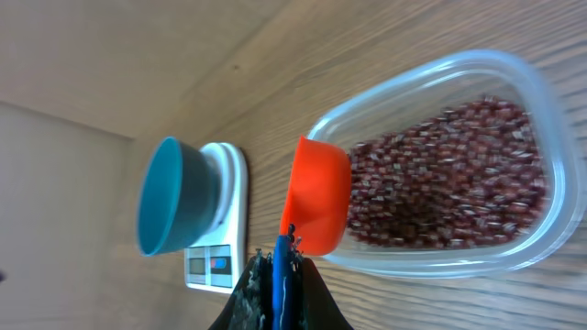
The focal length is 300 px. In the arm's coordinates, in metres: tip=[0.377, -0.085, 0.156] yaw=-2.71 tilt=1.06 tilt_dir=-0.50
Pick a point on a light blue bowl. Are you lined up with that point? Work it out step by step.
Light blue bowl: at (178, 202)
Spot straight below the gripper: (422, 272)
Offset right in the picture ≈ -0.271 m
Offset up in the picture ≈ 0.078 m
Picture right, in the arm's axes = (cos(yaw), sin(yaw)) = (cos(-2.71), sin(-2.71)) = (-0.908, -0.418)
Picture up, in the arm's axes = (-sin(yaw), cos(yaw)) = (0.418, -0.908)
Move = offset right × picture right + offset up × picture up = -0.271 × (-0.908, -0.418) + 0.078 × (0.418, -0.908) = (0.279, 0.042) m
New position = tip + move = (0.377, -0.085) + (0.279, 0.042) = (0.656, -0.043) m
Distance to move = √(0.279² + 0.042²) = 0.282 m
Lined up (within 0.02 m)? 0.282 ≥ 0.02, so no
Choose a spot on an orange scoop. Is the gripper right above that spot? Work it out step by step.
Orange scoop: at (318, 192)
Spot straight below the gripper: (422, 272)
Offset right in the picture ≈ -0.015 m
Offset up in the picture ≈ 0.035 m
Picture right, in the arm's axes = (cos(yaw), sin(yaw)) = (cos(-2.71), sin(-2.71)) = (-0.908, -0.418)
Picture up, in the arm's axes = (-sin(yaw), cos(yaw)) = (0.418, -0.908)
Move = offset right × picture right + offset up × picture up = -0.015 × (-0.908, -0.418) + 0.035 × (0.418, -0.908) = (0.028, -0.026) m
New position = tip + move = (0.377, -0.085) + (0.028, -0.026) = (0.405, -0.111) m
Distance to move = √(0.028² + (-0.026)²) = 0.038 m
Lined up (within 0.02 m)? 0.038 ≥ 0.02, so no
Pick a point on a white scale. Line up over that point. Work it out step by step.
White scale: at (215, 256)
Spot straight below the gripper: (422, 272)
Offset right in the picture ≈ -0.322 m
Offset up in the picture ≈ 0.021 m
Picture right, in the arm's axes = (cos(yaw), sin(yaw)) = (cos(-2.71), sin(-2.71)) = (-0.908, -0.418)
Picture up, in the arm's axes = (-sin(yaw), cos(yaw)) = (0.418, -0.908)
Move = offset right × picture right + offset up × picture up = -0.322 × (-0.908, -0.418) + 0.021 × (0.418, -0.908) = (0.301, 0.116) m
New position = tip + move = (0.377, -0.085) + (0.301, 0.116) = (0.678, 0.031) m
Distance to move = √(0.301² + 0.116²) = 0.323 m
Lined up already (within 0.02 m)? 0.323 ≥ 0.02, so no
